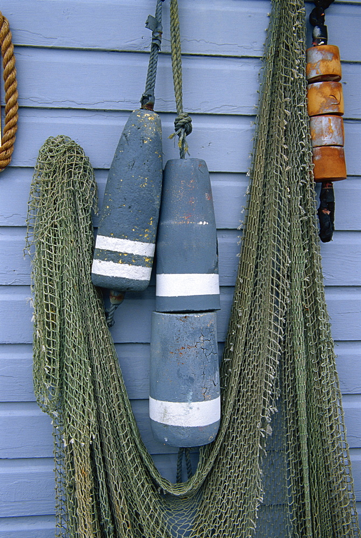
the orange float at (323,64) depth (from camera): 1.007 m
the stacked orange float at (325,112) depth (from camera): 1.010 m
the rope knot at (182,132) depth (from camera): 0.979 m
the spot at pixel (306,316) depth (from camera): 1.015 m
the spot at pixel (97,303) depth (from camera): 0.979 m
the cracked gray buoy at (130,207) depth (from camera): 0.937 m
